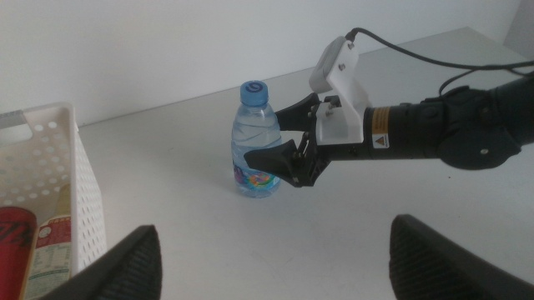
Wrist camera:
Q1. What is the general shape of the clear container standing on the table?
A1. The container is roughly cylindrical.

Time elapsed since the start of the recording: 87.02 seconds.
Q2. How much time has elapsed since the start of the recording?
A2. The elapsed time is 87.02 seconds.

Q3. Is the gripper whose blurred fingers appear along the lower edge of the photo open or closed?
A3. It is open.

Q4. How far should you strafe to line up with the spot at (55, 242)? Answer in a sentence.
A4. Lining my fingers up with the spot at (55, 242) takes a sideways move of 20.9cm to the left.

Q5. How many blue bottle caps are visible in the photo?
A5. There is one blue bottle cap visible.

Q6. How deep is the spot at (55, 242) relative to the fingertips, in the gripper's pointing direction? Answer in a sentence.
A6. The remaining forward travel before the fingers are even with the spot at (55, 242) is 21.3cm.

